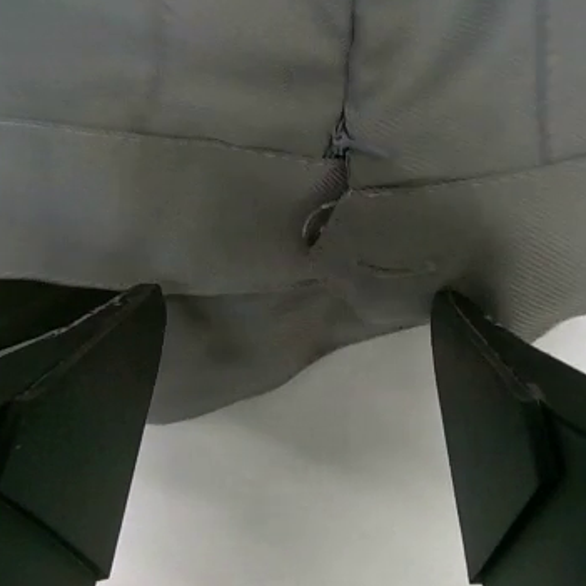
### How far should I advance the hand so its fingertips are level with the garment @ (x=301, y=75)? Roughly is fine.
0.04 m

